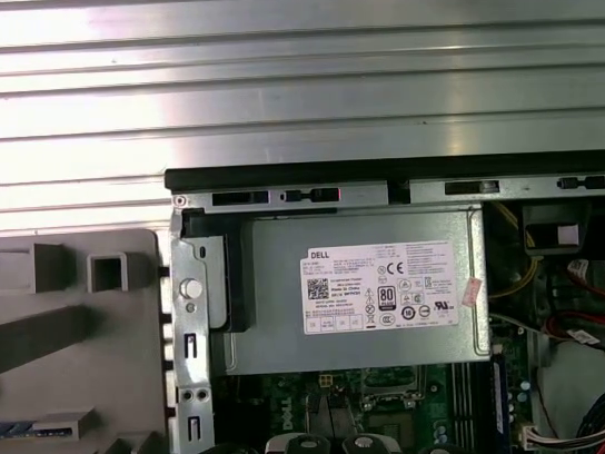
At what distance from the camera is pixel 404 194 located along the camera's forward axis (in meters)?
0.213

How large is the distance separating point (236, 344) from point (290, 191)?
8.0 cm

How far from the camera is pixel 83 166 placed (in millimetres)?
381

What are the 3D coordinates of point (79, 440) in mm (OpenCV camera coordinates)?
(-175, 167, 337)

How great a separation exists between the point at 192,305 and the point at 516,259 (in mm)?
288

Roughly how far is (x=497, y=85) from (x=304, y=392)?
1.030ft

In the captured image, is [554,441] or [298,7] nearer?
[554,441]

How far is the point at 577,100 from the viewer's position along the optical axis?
0.392 m

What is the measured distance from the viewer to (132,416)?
36.2 centimetres

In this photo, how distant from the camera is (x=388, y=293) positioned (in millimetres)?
219

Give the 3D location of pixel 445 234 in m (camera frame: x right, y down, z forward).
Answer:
(0.072, 0.004, 0.221)

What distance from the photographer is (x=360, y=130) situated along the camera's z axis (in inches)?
15.23

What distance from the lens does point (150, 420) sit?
14.27 inches

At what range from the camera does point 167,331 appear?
37.2 cm

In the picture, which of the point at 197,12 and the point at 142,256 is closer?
the point at 142,256

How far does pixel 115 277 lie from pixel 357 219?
9.00 inches

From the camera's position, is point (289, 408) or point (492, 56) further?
point (492, 56)

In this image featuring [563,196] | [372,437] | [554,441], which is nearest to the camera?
[372,437]

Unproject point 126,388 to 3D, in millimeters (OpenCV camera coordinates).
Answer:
(-148, 136, 364)

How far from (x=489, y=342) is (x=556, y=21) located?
32.8 cm

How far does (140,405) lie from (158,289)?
9.8 centimetres

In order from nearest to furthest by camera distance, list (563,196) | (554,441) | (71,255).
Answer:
(563,196) → (554,441) → (71,255)

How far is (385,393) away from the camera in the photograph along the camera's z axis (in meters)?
0.350
